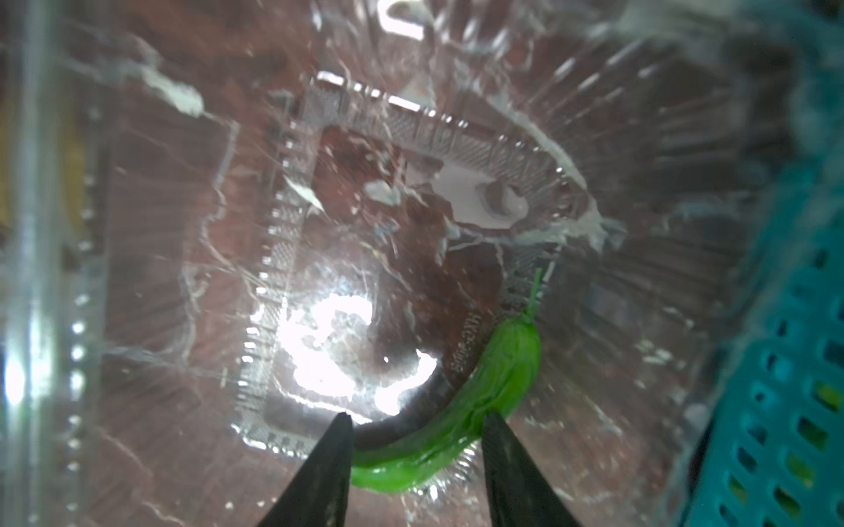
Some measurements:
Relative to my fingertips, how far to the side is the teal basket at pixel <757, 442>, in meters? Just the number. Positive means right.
+0.116
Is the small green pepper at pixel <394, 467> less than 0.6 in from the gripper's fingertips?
no
